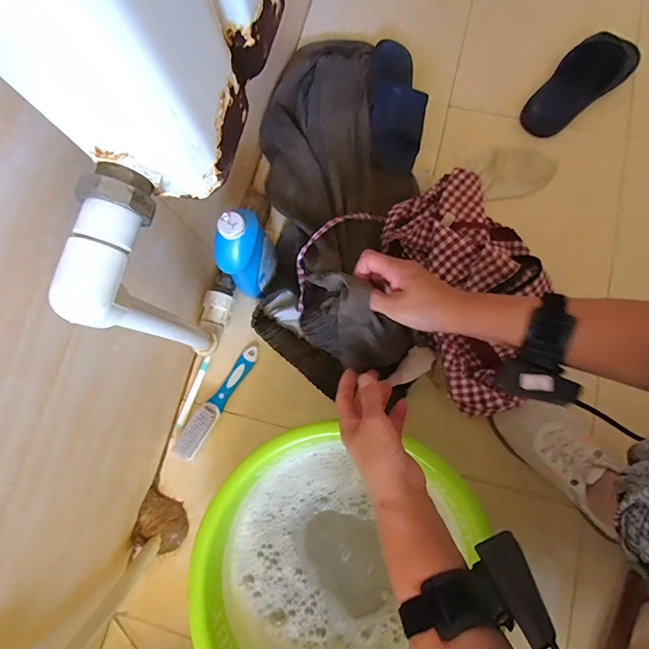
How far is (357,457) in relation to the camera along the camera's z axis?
1.257 feet

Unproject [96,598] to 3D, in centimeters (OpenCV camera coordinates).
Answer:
(-30.7, 36.8, 56.2)

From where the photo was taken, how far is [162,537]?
0.586 metres

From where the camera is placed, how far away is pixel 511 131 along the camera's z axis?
671 millimetres

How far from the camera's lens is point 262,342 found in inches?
24.56

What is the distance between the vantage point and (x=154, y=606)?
1.926 ft

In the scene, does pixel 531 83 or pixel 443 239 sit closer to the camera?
pixel 443 239

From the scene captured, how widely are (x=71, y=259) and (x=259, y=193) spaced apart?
18.75 inches

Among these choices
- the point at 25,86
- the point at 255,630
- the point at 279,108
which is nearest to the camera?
the point at 25,86

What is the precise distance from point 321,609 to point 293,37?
0.898m

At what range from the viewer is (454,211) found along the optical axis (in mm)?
599

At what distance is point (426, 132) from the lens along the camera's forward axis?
2.225 ft

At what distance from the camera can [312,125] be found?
2.174ft

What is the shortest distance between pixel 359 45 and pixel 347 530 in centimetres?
76.8

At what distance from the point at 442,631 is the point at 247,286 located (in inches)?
17.83

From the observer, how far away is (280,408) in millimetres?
623

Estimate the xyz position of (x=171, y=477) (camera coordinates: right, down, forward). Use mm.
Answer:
(-225, 225, 607)

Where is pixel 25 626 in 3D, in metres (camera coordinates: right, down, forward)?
(-0.300, 0.303, 0.421)

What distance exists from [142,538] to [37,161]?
1.711 feet

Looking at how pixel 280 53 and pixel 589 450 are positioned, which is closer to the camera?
pixel 589 450

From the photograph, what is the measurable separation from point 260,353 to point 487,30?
0.725m

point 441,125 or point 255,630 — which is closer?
point 255,630

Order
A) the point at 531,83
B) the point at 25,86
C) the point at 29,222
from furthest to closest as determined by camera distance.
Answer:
1. the point at 531,83
2. the point at 29,222
3. the point at 25,86
